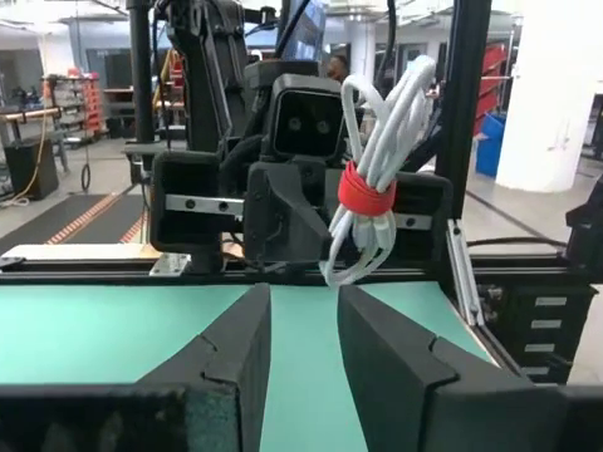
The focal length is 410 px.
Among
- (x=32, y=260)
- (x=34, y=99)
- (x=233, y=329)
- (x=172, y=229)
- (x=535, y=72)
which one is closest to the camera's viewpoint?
(x=233, y=329)

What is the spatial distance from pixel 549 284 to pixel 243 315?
735mm

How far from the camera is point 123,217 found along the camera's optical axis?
3.881m

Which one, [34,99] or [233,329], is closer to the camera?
[233,329]

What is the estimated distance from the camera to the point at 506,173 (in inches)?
164.09

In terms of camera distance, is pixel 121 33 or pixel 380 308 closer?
pixel 380 308

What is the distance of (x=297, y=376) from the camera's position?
0.527 meters

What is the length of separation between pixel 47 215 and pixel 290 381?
4248 millimetres

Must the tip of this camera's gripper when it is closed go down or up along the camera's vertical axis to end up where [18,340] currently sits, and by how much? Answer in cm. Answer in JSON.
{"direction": "down", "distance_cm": 14.1}

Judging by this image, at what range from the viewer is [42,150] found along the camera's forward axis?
175.69 inches

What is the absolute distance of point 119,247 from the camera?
0.871 metres

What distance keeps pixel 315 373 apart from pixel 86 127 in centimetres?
598.7

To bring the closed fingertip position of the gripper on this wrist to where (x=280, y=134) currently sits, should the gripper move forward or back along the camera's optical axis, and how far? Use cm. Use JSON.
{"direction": "forward", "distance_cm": 18.4}

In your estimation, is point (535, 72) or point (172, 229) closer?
point (172, 229)

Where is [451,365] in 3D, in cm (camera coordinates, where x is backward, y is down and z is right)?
(-6.6, 2.2, 2.3)

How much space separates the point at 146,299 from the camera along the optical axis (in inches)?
26.60

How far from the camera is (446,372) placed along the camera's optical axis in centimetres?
6.3

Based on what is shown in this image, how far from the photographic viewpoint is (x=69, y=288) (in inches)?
27.04

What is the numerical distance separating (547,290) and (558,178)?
3.915 meters

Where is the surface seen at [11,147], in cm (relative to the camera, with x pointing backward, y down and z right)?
(-422.2, -87.1, -320.4)

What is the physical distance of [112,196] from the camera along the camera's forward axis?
4.520 meters

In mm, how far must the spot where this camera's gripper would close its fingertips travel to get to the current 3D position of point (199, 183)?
187

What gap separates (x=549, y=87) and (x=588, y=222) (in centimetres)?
374.0

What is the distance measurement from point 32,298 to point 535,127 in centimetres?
428.6

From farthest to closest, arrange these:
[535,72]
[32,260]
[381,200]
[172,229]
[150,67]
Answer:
1. [535,72]
2. [150,67]
3. [32,260]
4. [172,229]
5. [381,200]

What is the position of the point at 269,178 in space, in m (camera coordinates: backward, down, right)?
(-0.255, -0.029, -0.021)

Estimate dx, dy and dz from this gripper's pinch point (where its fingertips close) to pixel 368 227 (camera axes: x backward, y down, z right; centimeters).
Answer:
(-7.7, -1.9, 2.9)
